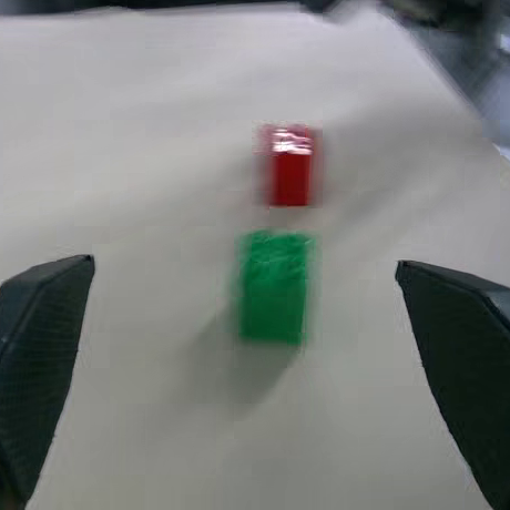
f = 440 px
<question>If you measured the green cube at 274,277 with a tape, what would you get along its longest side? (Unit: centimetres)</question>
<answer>approximately 4.4 centimetres</answer>
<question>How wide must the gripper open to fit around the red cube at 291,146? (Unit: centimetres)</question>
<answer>approximately 2.7 centimetres</answer>
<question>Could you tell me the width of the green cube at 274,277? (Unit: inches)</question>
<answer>approximately 1.0 inches</answer>
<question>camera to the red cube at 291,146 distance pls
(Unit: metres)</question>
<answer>approximately 0.243 metres</answer>
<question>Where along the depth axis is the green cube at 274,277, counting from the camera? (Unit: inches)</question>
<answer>approximately 6.5 inches</answer>
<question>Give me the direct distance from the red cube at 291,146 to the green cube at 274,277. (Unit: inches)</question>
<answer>approximately 4.1 inches</answer>
